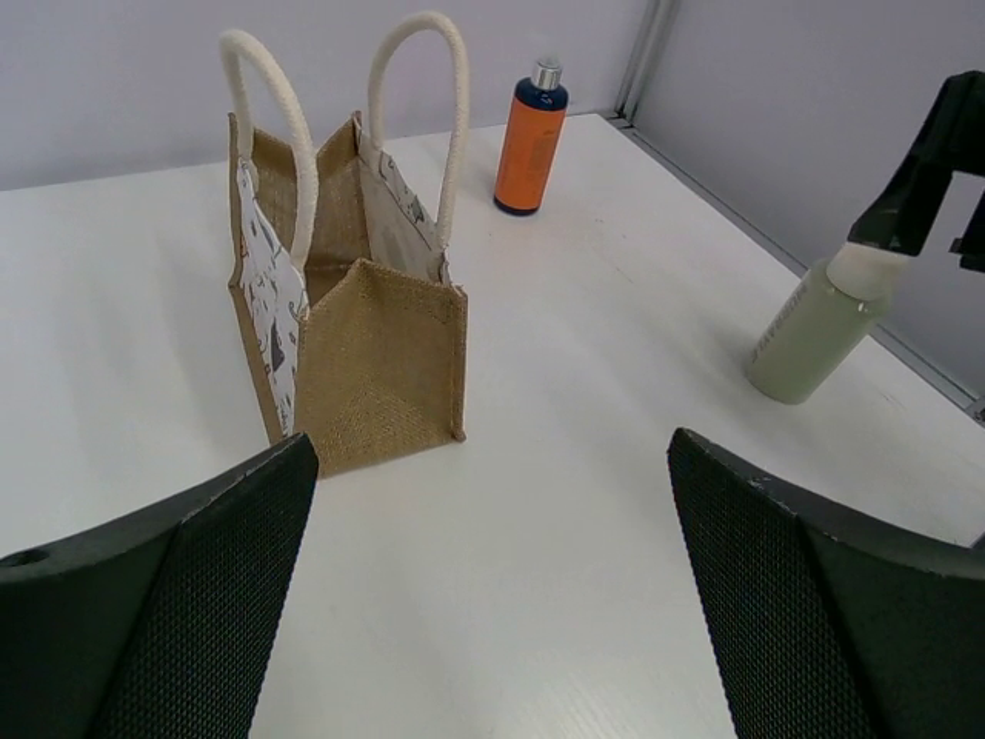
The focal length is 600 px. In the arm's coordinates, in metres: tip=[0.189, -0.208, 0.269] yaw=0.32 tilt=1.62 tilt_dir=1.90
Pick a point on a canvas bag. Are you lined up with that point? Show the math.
Canvas bag: pixel (350, 314)
Spot straight below the gripper: (417, 710)
Offset right in the picture ~ -0.066 m
Offset up in the picture ~ 0.196 m
Picture right, in the arm's axes = (cos(yaw), sin(yaw)) = (cos(0.32), sin(0.32)) = (0.949, 0.315)
Picture up, in the arm's axes = (-sin(yaw), cos(yaw)) = (-0.315, 0.949)
Move = offset right * picture right + offset up * picture up = -0.066 * (0.949, 0.315) + 0.196 * (-0.315, 0.949) = (-0.124, 0.165) m
New position = tip + move = (0.189, -0.208) + (-0.124, 0.165) = (0.065, -0.043) m
Length of the move = sqrt((-0.124)**2 + 0.165**2) = 0.206 m
Lined up (within 0.02 m)? 0.206 >= 0.02, so no
